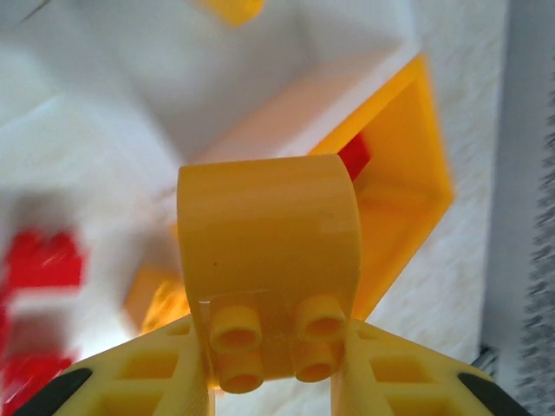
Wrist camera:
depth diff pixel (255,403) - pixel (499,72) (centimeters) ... -15.7
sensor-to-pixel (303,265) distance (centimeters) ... 6.8
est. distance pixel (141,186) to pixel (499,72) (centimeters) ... 47.7
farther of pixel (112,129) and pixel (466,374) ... pixel (112,129)
